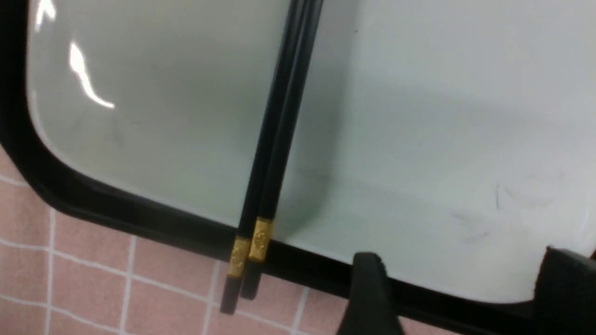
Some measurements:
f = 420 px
the point at (123, 152) further than 30 cm from cam
Write 1 for yes and 0 for no.
=> 0
The point at (123, 152) and the point at (277, 140): distance?
=> roughly 7.2 cm
How far does the camera sit from the point at (541, 232)?
=> The depth is 16.8 cm.
Distance of the point at (277, 140) from the lens?
=> About 17.1 cm from the camera.
What distance separates the point at (510, 291) from the camera?
=> It's 16.7 cm away.
